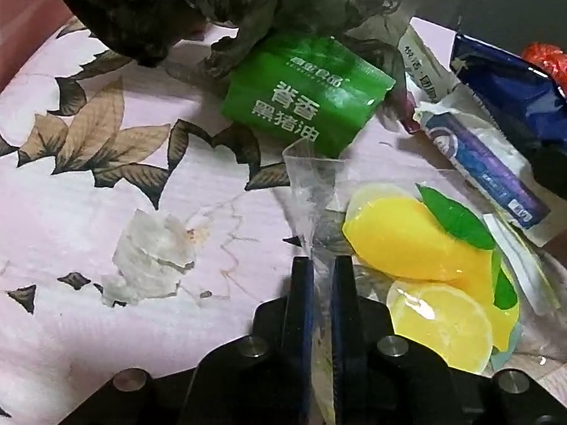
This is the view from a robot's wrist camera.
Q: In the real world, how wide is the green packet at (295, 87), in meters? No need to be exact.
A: That'd be about 0.05 meters.
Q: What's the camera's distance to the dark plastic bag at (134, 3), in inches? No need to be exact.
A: That's 5 inches.
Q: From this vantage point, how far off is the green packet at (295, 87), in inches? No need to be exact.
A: Around 6 inches.
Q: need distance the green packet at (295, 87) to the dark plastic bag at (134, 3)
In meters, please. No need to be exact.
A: 0.08 meters or so.
